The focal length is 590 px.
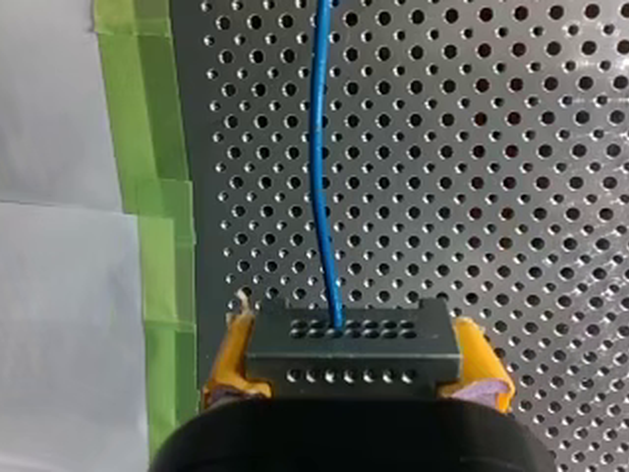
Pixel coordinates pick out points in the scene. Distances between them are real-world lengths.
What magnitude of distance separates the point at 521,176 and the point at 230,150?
0.192m

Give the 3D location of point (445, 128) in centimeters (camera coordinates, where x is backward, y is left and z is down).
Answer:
(-37.3, -8.3, -6.8)

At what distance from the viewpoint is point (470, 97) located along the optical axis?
36.5cm

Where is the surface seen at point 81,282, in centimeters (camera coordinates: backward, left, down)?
(-45.5, 17.5, 3.5)

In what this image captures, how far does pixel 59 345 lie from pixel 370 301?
25.2 centimetres

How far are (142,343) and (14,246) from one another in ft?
0.391

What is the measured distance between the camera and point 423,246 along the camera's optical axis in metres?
0.397

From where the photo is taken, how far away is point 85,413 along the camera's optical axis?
49.4cm

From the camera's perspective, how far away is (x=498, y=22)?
35.1 centimetres

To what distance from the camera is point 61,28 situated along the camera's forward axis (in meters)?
0.400

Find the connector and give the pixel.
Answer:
[352, 341]

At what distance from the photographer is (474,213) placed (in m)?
0.387

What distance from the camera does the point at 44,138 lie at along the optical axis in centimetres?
42.5

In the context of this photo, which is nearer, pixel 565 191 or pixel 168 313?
pixel 565 191

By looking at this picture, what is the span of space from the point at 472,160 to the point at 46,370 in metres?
0.374

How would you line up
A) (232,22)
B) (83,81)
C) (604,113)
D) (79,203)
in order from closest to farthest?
(604,113) < (232,22) < (83,81) < (79,203)

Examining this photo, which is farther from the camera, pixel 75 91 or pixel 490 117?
pixel 75 91

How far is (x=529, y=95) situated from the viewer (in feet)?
1.175
